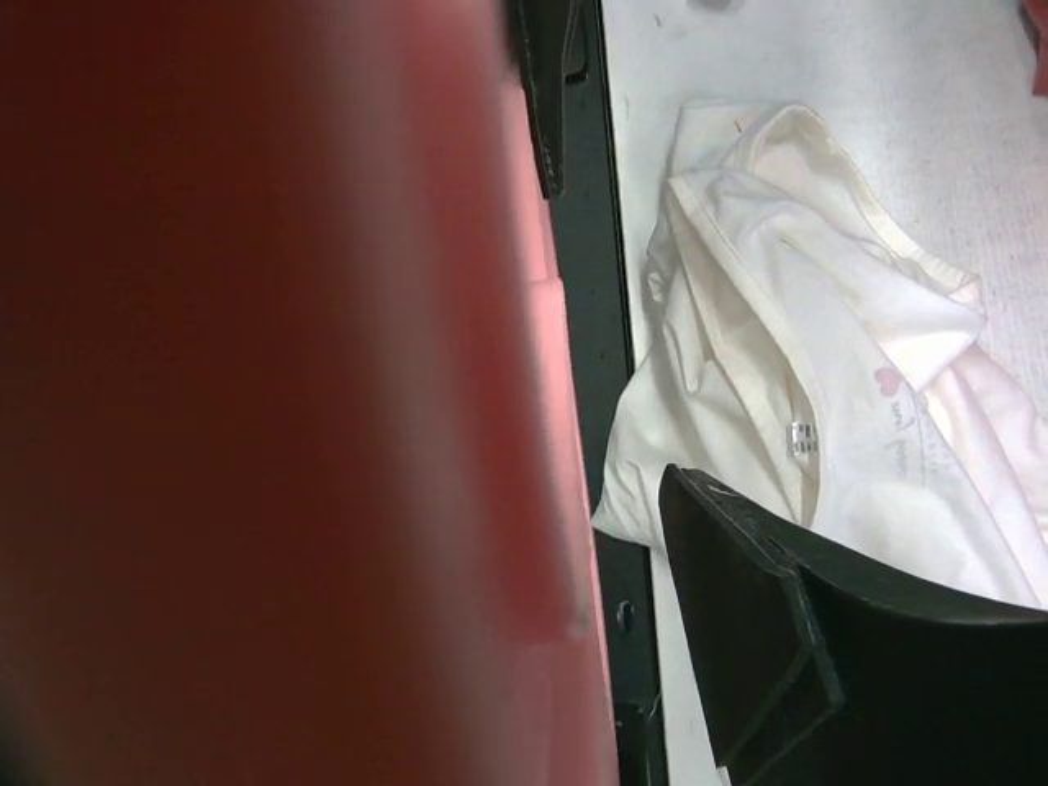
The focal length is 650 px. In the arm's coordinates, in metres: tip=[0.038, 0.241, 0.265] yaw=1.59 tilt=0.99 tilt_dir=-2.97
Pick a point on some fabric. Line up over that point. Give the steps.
Fabric: at (816, 372)
Going straight down, the gripper lands at: (606, 465)
Error right in the image ~ 0.105 m
Error up in the image ~ 0.044 m
Image right, in the arm's axes = (cos(yaw), sin(yaw)) = (cos(1.59), sin(1.59)) = (-0.019, 1.000)
Image up, in the arm's axes = (-sin(yaw), cos(yaw)) = (-1.000, -0.019)
Move = error right * image right + error up * image up = 0.105 * (-0.019, 1.000) + 0.044 * (-1.000, -0.019) = (-0.046, 0.104) m
New position = tip + move = (0.038, 0.241) + (-0.046, 0.104) = (-0.008, 0.345) m
Length of the move = sqrt((-0.046)**2 + 0.104**2) = 0.114 m
Lined up before moving (within 0.02 m)? 0.114 >= 0.02, so no
